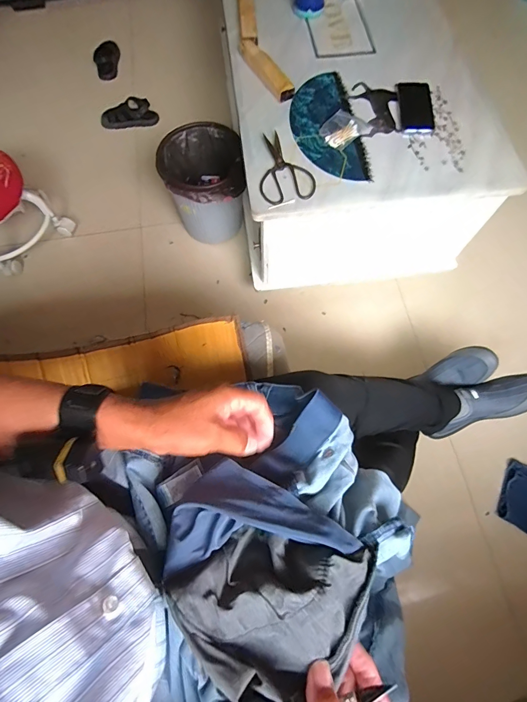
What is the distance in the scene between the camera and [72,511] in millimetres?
294

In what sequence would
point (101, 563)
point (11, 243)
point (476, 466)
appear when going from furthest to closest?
1. point (11, 243)
2. point (476, 466)
3. point (101, 563)

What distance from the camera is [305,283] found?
39.80 inches

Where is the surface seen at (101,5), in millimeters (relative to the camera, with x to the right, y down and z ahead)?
(-767, -1642, 1623)

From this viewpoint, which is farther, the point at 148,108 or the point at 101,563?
the point at 148,108

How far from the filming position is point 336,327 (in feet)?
3.570

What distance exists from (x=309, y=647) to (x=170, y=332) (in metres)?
0.463

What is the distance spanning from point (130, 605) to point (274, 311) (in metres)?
0.904

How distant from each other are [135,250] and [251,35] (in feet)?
2.249

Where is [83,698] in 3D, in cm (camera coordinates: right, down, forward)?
(-11.3, 21.9, 21.5)

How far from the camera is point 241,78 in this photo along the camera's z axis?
0.851 meters

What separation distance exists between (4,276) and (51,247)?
175mm

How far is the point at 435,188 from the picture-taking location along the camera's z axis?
73.4 cm

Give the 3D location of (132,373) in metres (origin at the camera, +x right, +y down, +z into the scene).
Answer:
(-0.224, 0.038, 0.585)

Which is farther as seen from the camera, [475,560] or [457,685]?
[475,560]

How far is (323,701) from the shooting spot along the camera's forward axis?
28.2 centimetres

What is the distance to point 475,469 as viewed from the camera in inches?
37.41

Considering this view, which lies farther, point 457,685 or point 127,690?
point 457,685

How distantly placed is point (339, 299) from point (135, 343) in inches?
26.23

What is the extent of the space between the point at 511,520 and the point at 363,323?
0.636 meters

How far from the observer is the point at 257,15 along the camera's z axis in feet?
3.029

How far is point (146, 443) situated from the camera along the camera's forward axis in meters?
0.327

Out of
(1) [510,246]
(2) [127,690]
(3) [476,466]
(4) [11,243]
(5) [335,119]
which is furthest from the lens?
(1) [510,246]
